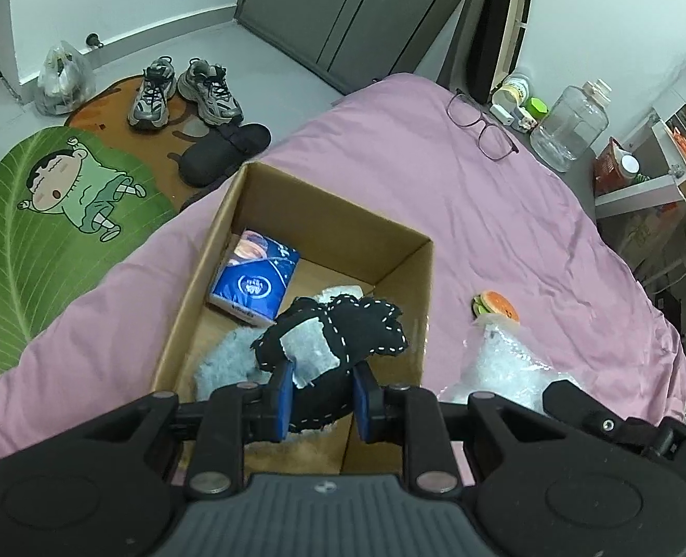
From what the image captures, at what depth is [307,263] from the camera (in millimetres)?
346

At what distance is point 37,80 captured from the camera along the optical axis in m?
0.736

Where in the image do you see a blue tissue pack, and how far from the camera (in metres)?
[254,281], 0.292 metres

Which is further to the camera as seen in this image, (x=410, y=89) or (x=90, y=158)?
(x=90, y=158)

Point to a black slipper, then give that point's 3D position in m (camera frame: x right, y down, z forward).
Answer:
(223, 156), at (-0.297, -0.307, 0.905)

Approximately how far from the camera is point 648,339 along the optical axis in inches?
21.41

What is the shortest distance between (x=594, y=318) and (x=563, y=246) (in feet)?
0.414

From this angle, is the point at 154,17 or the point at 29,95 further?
the point at 154,17

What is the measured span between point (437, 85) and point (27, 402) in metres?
0.710

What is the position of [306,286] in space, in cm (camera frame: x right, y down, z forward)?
(-3.1, 0.7, 33.6)

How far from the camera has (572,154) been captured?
2.286ft

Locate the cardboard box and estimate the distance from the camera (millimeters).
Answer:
[424,294], 275 millimeters

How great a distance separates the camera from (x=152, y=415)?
0.080m

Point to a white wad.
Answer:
(340, 292)

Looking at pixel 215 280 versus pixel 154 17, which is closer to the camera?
pixel 215 280

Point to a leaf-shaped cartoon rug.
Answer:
[52, 221]

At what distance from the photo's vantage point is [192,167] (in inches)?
33.96

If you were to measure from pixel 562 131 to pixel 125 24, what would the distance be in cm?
128.6

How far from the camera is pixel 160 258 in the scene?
29.6 cm

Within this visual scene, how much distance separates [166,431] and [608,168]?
1.016 m

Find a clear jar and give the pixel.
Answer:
(569, 125)

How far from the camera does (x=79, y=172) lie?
76.3cm

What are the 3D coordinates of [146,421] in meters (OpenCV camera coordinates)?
(-0.045, 0.033, 0.077)
